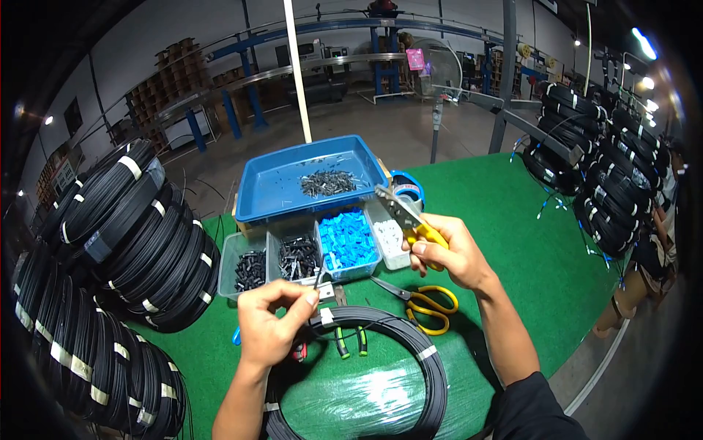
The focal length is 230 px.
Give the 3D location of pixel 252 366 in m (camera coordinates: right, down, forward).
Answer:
(-0.105, 0.156, 0.191)

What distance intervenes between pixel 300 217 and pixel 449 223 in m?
0.363

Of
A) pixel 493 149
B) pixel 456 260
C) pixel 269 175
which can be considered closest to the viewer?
pixel 456 260

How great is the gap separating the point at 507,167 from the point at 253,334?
0.913m

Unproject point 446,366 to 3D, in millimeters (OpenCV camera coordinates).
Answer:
(173, 255, 313)

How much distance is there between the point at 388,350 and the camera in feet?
1.180

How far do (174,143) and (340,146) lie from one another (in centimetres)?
457.8

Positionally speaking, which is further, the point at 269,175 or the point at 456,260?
the point at 269,175

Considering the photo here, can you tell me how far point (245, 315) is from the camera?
200 mm

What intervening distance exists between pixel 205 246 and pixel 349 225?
13.82 inches

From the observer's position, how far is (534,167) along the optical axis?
638mm

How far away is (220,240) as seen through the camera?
586mm

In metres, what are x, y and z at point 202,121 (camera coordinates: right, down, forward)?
(-2.711, -1.847, 3.195)

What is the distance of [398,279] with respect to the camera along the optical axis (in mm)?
462

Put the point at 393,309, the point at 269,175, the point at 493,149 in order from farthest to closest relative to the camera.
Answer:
the point at 493,149 → the point at 269,175 → the point at 393,309

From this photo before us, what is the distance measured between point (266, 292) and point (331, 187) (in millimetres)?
365

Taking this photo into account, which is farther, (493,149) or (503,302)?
(493,149)

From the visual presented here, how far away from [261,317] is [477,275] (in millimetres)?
236

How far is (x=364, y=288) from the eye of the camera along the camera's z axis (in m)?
0.460

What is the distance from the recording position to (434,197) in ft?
2.057

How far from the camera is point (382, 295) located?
442 millimetres

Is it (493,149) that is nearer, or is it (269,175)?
(269,175)

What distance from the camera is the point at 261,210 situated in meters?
0.520
